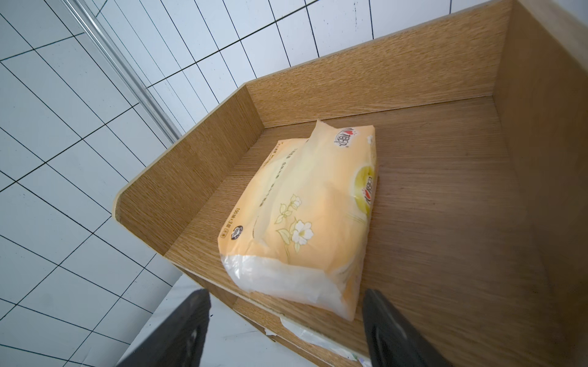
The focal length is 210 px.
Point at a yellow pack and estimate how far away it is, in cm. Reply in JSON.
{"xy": [292, 237], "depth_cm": 12.3}
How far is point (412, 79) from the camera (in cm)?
23.0
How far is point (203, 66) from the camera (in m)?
0.450
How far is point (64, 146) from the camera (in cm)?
48.0
